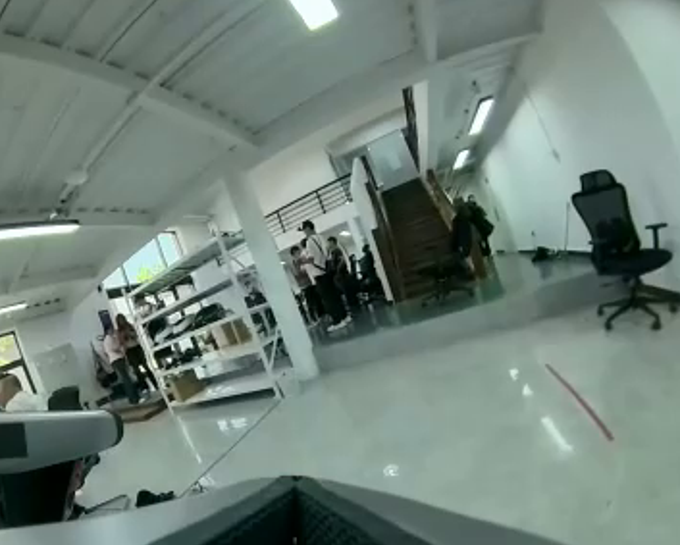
Camera distance of point (521, 131)? Roughly is fine. Answer: About 13 ft
Camera distance of point (41, 309)? Roughly is fine. Answer: About 13 ft
Camera distance of point (293, 116)? Roughly is fine. Answer: About 10 ft
